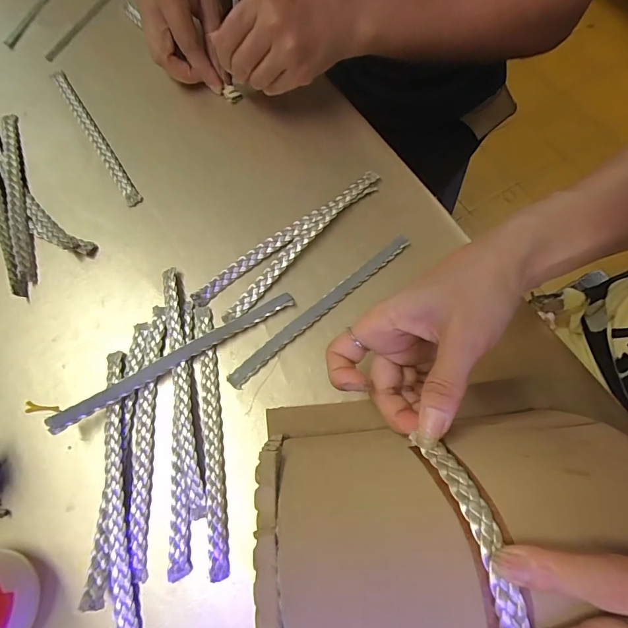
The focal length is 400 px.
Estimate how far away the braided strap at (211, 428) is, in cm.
29.0
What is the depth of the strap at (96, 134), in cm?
38.6
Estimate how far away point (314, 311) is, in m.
0.322
